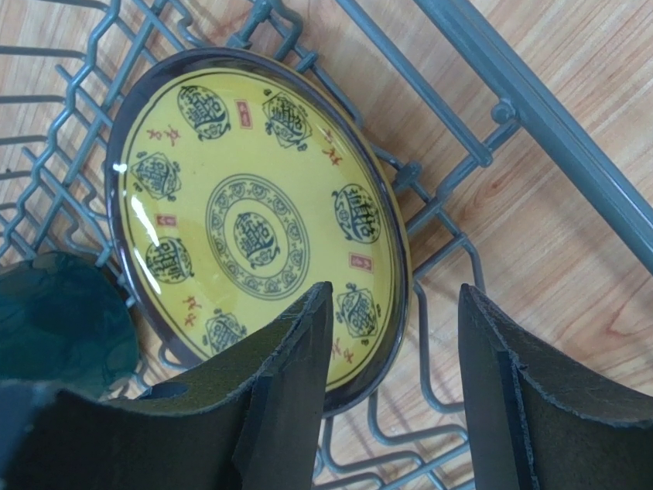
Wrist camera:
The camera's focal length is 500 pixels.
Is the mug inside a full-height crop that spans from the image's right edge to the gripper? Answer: No
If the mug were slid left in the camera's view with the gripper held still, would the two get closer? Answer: No
